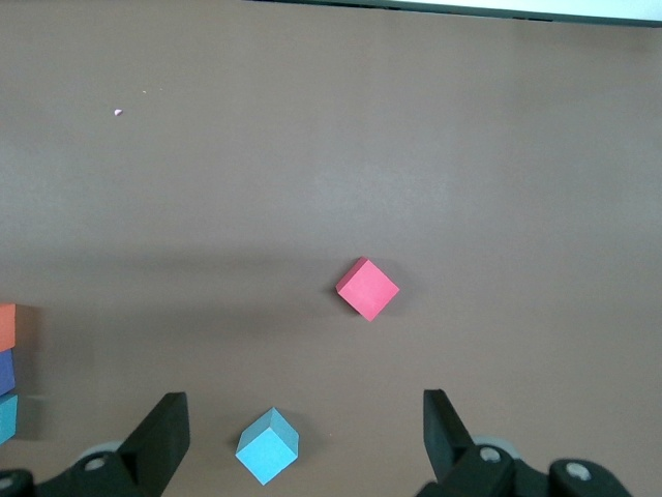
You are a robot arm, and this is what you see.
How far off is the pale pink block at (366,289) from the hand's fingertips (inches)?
14.5 in.
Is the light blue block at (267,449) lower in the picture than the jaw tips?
Yes.
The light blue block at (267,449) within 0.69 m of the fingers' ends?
Yes.
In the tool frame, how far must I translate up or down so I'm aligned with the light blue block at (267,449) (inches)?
Down: 9.9 in.
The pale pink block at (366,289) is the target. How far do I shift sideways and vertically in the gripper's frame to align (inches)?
Right: 2.3 in and down: 1.3 in.
